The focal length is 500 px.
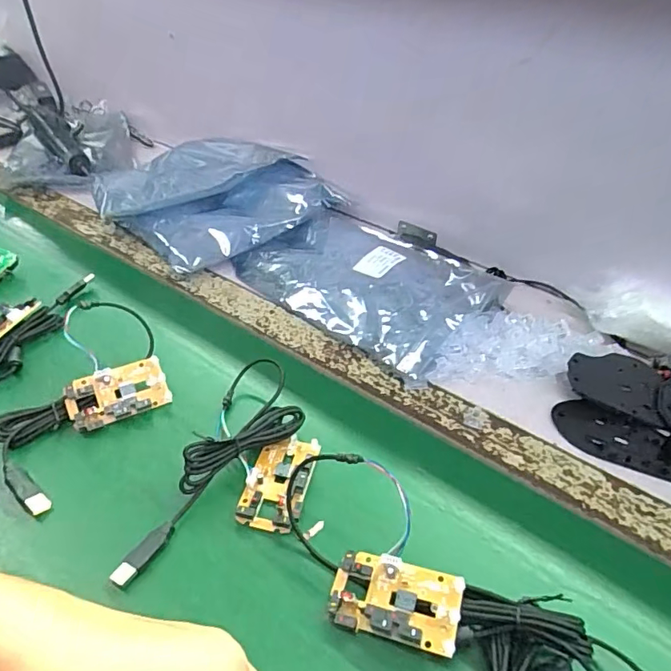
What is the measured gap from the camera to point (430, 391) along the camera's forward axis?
0.467m

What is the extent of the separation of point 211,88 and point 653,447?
87.4 centimetres

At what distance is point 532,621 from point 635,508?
5.94 inches

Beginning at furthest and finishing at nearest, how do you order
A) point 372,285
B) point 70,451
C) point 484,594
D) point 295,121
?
point 295,121, point 372,285, point 70,451, point 484,594

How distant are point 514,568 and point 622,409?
8.07 inches

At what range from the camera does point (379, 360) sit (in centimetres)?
49.2

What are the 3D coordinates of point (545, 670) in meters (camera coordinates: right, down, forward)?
(0.118, 0.189, 0.283)

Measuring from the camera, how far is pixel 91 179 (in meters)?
0.734

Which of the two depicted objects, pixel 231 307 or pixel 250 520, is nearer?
pixel 250 520

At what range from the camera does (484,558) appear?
35.3 cm

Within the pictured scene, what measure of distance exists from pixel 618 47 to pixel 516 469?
0.435 metres

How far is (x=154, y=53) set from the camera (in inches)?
35.10

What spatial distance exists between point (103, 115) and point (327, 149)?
473 millimetres

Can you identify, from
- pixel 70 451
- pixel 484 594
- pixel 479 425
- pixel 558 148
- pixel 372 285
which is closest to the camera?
pixel 484 594

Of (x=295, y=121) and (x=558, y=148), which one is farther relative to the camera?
(x=295, y=121)

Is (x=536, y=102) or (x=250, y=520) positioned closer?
(x=250, y=520)

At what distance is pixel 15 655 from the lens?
0.661ft

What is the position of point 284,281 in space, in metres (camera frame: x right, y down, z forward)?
(-0.059, -0.063, 0.586)

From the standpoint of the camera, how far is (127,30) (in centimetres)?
88.0

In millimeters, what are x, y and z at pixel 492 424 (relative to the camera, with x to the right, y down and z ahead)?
(138, 78, 441)

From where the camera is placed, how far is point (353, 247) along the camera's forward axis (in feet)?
1.989

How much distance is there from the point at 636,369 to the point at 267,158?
0.544 m

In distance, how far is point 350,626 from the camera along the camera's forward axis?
0.993ft
